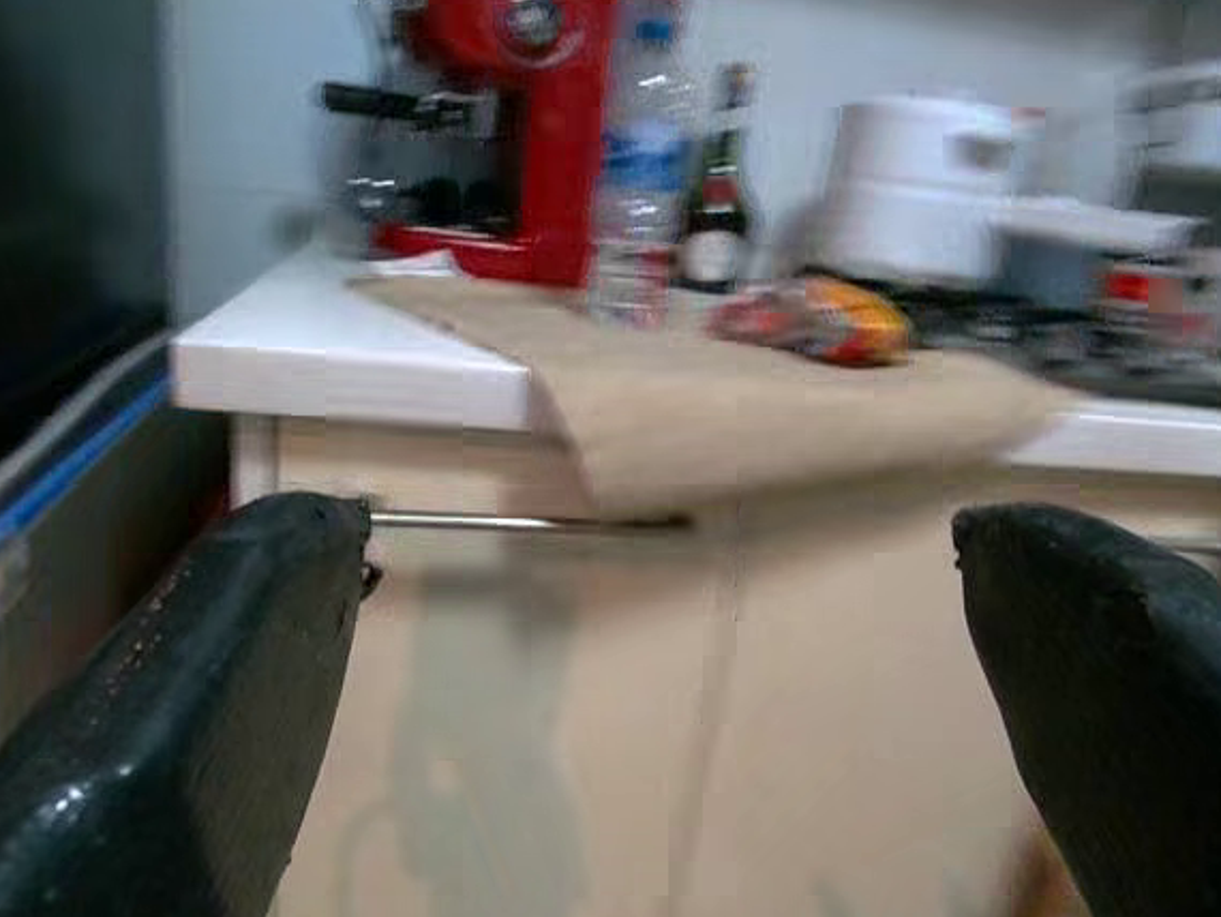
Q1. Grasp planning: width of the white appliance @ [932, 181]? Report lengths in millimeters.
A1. 177

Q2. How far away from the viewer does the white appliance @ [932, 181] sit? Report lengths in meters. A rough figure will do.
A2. 0.87

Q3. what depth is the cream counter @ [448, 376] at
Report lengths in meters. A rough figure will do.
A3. 0.50

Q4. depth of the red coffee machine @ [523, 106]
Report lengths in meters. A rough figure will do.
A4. 0.81

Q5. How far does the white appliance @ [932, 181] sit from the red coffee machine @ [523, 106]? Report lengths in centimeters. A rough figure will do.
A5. 42

